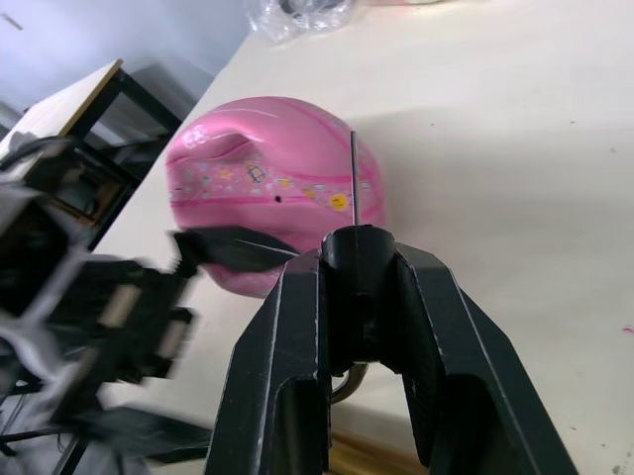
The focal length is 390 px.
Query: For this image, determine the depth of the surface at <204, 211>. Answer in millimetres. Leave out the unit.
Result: 310
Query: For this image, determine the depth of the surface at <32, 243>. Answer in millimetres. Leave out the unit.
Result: 156
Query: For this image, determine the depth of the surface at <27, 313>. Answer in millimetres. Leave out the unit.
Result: 163
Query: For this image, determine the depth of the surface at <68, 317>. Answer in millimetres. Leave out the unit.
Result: 167
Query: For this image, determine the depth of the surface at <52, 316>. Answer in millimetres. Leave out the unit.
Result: 167
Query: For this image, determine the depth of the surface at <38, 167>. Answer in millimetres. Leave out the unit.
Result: 173
